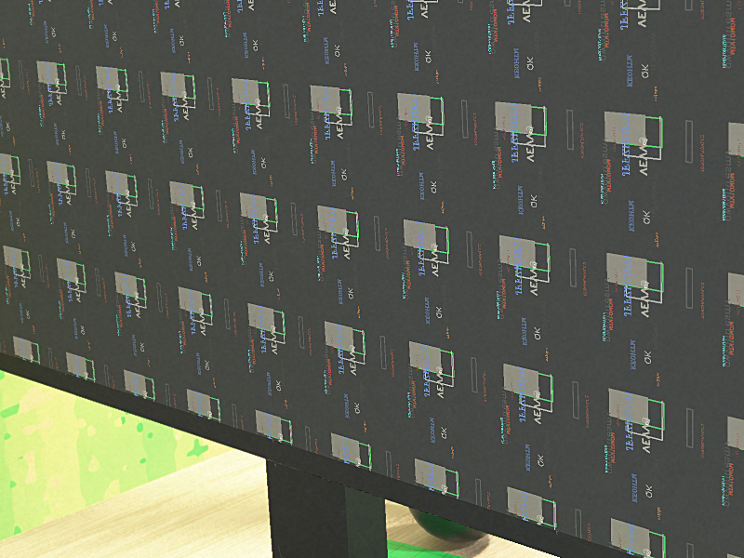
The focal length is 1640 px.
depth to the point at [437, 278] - 66.0 cm
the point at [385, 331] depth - 68.9 cm
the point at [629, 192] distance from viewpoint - 58.2 cm
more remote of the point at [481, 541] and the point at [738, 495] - the point at [481, 541]
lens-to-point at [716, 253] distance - 56.0 cm
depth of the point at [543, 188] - 61.0 cm
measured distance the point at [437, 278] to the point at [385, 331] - 4.2 cm
